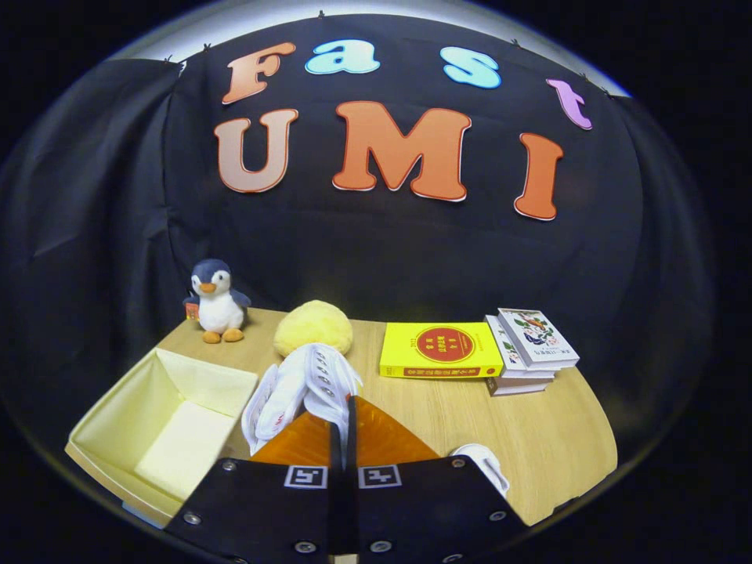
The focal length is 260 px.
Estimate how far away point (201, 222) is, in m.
0.823
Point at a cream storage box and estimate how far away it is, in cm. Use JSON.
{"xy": [179, 406], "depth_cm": 35.8}
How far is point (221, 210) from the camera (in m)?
0.780
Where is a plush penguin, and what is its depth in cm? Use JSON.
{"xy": [221, 302], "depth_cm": 56.8}
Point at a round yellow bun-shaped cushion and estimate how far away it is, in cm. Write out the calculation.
Position in the image: (315, 323)
Edges: (277, 329), (350, 325)
Size in pixels = sqrt((350 - 277)**2 + (329 - 325)**2) = 73 px
Real size ~ 15.2 cm
Distance = focal length * real size / size in pixels = 260 * 15.2 / 73 = 54.1 cm
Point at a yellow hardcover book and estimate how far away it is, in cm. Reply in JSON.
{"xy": [430, 349], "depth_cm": 51.6}
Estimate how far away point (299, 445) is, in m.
0.090
